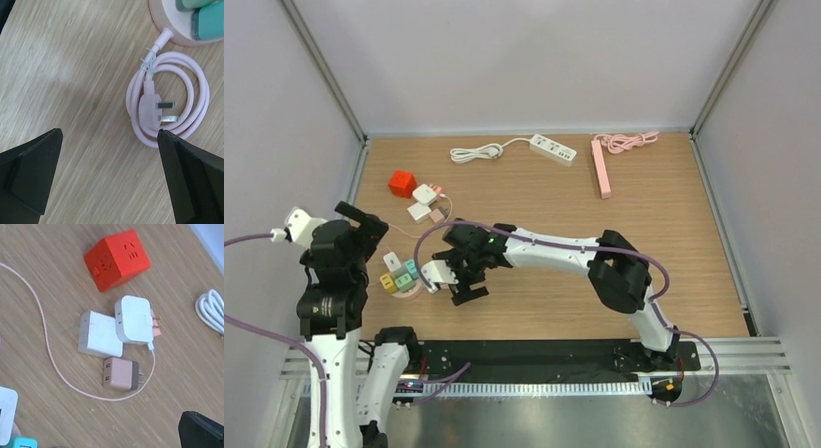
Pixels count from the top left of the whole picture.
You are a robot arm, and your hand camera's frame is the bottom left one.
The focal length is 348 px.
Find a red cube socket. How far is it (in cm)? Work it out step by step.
Location: (114, 259)
Edge pixels: (90, 272), (142, 246)
Span in pixels = √((142 - 90)² + (272 - 246)²) = 58 px
Real span ≈ 8.1 cm
Distance from the camera = focal length · real span / span in pixels = 348 · 8.1 / 58 = 48.6 cm
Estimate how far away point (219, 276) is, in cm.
65.2
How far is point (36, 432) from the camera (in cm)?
42.6
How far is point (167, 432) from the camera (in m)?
0.53
